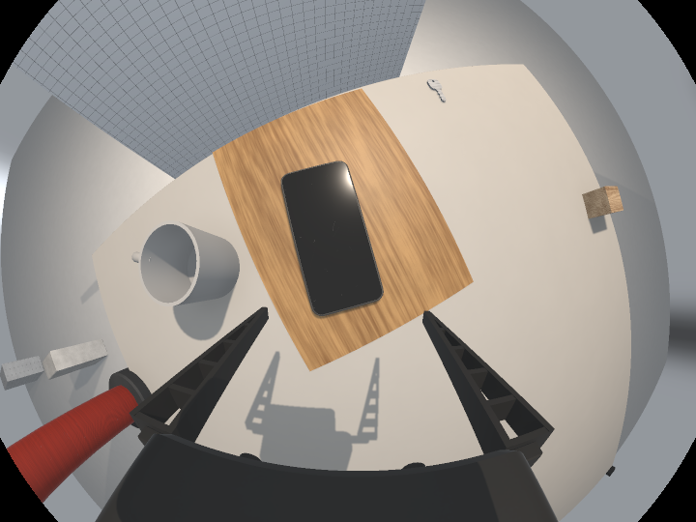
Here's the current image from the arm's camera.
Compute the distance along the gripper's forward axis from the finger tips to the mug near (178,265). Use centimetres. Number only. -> 7.4
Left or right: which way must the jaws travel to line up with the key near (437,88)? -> right
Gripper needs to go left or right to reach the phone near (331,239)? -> left
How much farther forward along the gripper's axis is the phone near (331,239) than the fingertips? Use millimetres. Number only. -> 108
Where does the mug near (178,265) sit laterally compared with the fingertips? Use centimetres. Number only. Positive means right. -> -17.9
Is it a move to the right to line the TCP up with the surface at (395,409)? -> Yep
